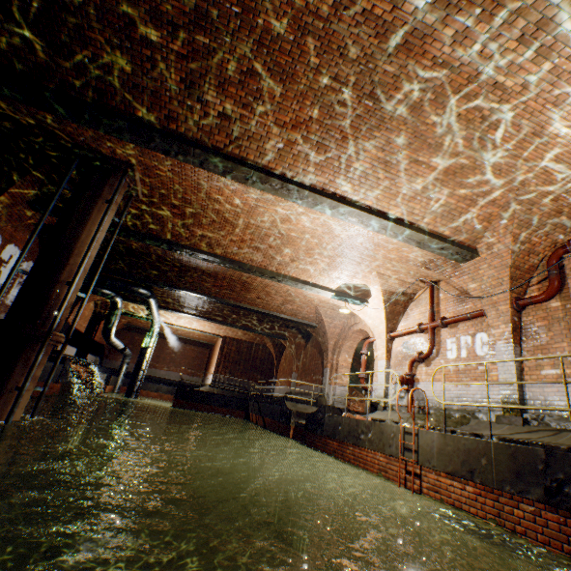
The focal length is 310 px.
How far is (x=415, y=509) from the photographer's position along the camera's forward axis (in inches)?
247

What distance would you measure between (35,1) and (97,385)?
20153mm

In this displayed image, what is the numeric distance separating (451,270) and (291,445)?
973 centimetres

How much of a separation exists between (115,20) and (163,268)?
1024 centimetres

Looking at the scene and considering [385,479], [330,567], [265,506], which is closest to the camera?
[385,479]

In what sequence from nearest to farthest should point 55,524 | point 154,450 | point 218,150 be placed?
point 218,150 → point 55,524 → point 154,450

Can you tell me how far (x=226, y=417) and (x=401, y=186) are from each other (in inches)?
764

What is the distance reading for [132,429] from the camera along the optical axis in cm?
2763

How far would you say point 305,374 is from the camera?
19.5 m

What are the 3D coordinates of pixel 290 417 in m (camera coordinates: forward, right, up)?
(13.68, 0.21, -5.80)

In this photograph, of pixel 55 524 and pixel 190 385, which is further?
pixel 190 385

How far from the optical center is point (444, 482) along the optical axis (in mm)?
5808

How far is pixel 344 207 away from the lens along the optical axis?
22.9ft

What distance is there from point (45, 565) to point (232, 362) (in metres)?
16.0

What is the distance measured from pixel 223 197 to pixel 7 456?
11417mm

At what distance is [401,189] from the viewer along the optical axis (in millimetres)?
6601

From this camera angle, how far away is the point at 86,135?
6.74m

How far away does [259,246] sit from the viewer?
407 inches

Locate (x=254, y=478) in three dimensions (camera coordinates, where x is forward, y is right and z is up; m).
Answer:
(16.32, -1.61, -10.07)

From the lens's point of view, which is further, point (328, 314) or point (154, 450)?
point (154, 450)

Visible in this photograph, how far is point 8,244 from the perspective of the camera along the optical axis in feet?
35.9

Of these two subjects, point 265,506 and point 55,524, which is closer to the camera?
point 55,524

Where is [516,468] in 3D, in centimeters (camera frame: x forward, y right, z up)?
(467, 347, -274)
